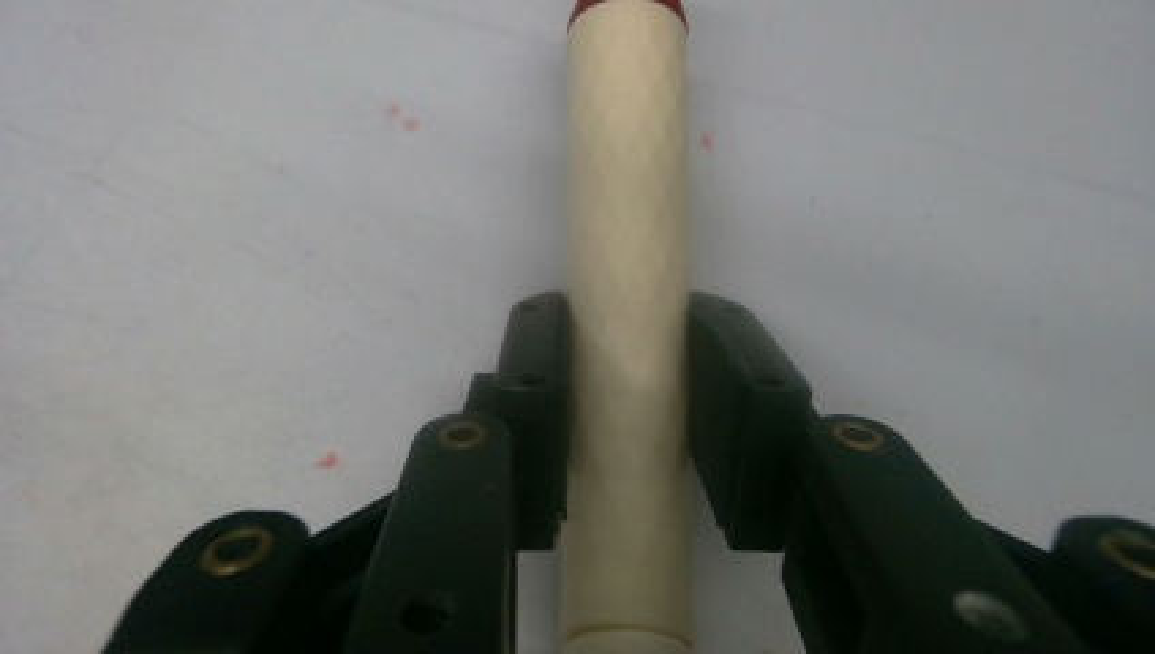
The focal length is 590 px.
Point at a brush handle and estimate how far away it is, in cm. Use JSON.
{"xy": [627, 273], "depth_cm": 9.2}
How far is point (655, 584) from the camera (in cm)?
8.1
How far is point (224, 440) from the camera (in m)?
0.12
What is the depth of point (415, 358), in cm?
12.4
